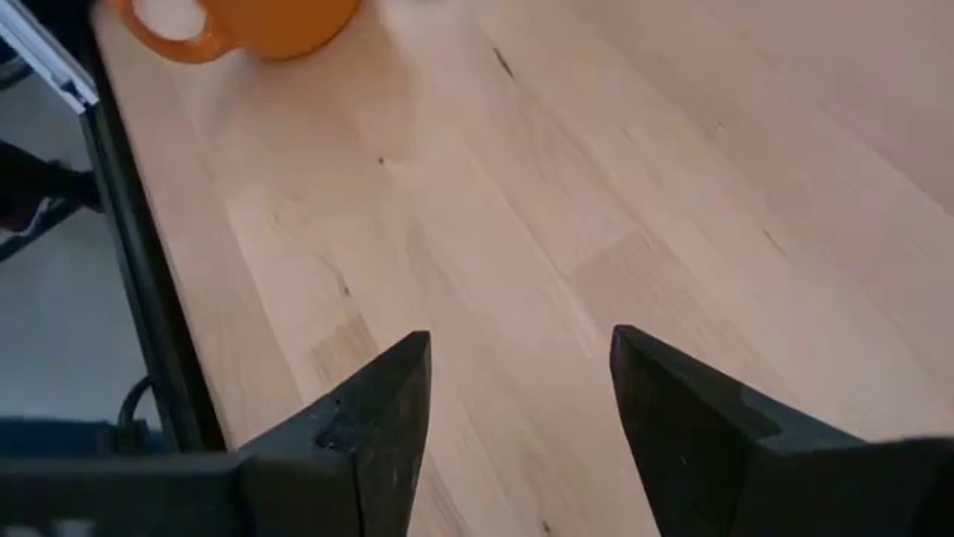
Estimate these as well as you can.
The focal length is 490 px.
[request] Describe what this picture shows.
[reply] Two dark gripper fingers reach over a pale wooden tabletop, with part of an orange mug at the top and a dark edge and grey floor on the left.
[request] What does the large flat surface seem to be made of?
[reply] Light-coloured wood
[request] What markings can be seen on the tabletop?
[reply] It has long grain lines and strips, with a few small dark knots and streaks.
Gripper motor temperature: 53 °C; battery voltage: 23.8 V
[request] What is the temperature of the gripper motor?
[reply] The gripper motor temperature is 53 °C.
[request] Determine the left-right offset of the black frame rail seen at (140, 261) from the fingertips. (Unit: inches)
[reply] Left: 8.4 inches
